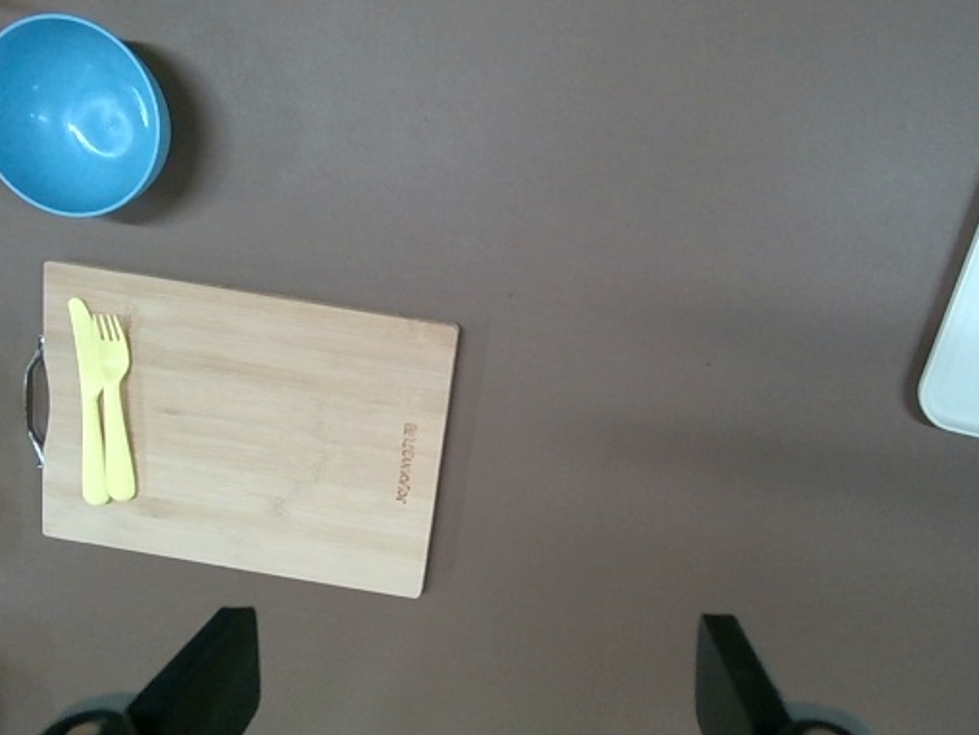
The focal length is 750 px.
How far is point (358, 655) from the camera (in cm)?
66.4
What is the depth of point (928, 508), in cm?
61.9
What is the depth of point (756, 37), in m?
0.55
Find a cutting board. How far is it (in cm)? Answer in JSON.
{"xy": [285, 418], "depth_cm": 60.6}
